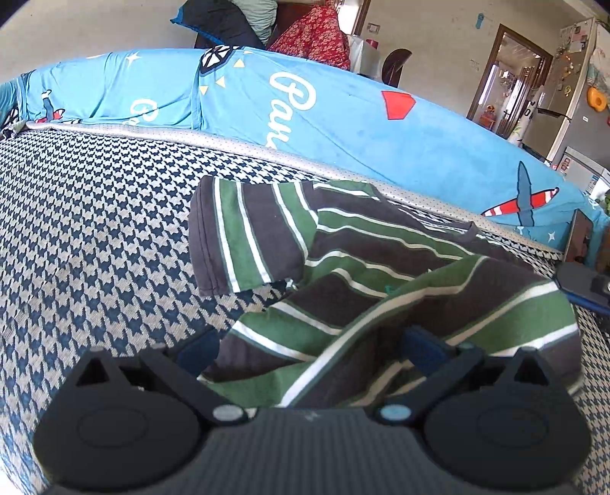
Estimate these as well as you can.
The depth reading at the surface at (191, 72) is 39.1 centimeters.
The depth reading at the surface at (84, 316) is 17.9 centimeters.
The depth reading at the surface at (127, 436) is 4.2 centimeters.
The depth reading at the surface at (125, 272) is 22.6 centimeters.
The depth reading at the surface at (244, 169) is 39.1 centimeters.
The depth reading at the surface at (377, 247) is 30.9 centimeters.
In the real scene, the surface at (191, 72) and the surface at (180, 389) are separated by 52.8 centimeters, point to point.
